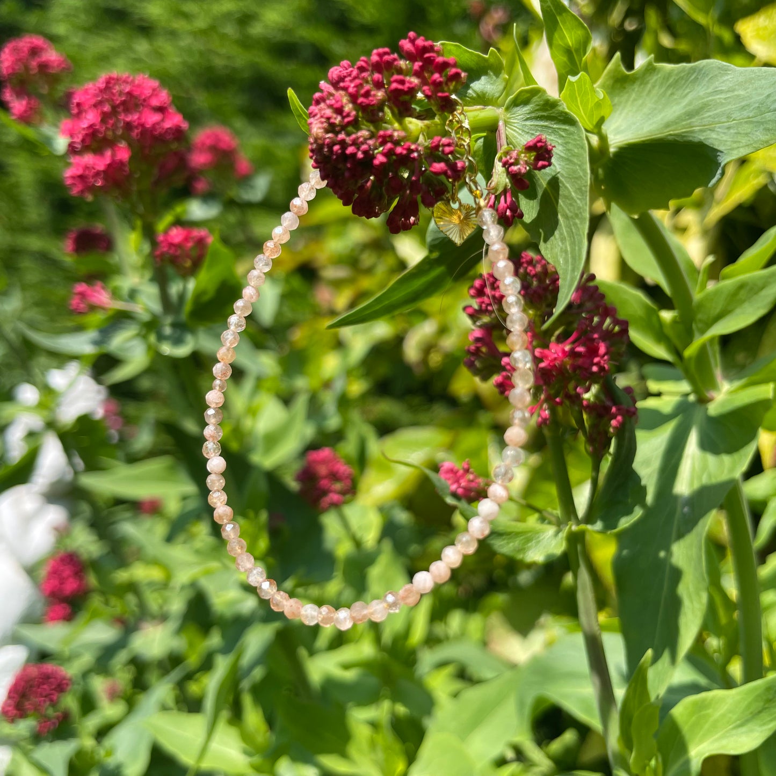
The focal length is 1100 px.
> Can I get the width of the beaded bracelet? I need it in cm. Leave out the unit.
5.3
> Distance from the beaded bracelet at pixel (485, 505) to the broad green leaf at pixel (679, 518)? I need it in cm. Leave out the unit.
4.1
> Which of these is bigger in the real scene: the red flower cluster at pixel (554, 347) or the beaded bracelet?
beaded bracelet
